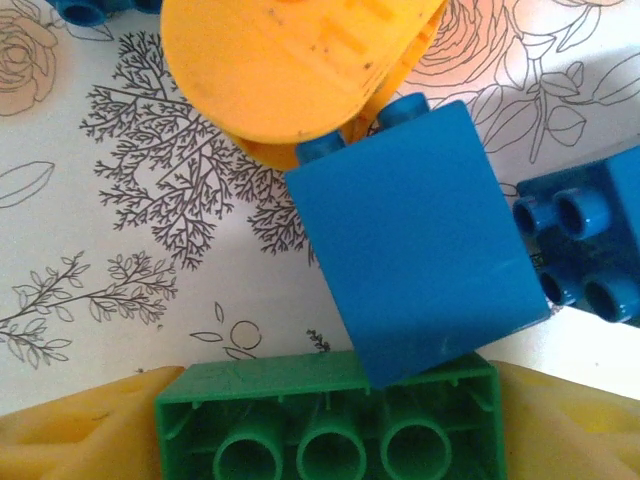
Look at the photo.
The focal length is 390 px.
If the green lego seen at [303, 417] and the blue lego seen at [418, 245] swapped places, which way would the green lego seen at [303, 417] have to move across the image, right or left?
right
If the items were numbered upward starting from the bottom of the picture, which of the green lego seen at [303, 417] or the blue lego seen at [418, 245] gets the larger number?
the blue lego
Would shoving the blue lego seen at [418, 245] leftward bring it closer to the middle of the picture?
yes
